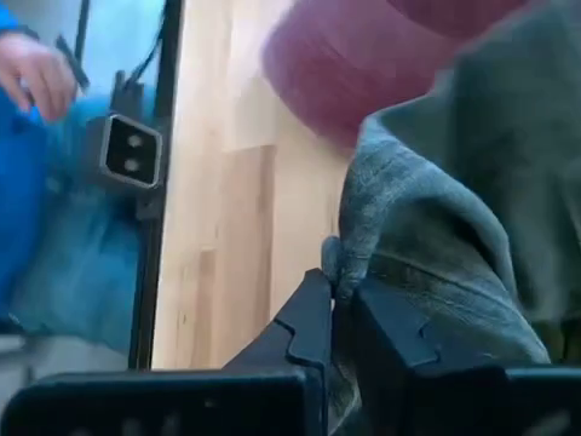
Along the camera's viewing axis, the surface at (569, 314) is 5.2 in out.
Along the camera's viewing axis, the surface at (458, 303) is 3.9 in out.
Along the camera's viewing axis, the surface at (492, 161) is 5.2 in out.
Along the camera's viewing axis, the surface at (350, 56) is 8.6 in out.
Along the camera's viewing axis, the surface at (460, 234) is 4.1 in out.
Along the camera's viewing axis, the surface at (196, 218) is 11.3 in out.
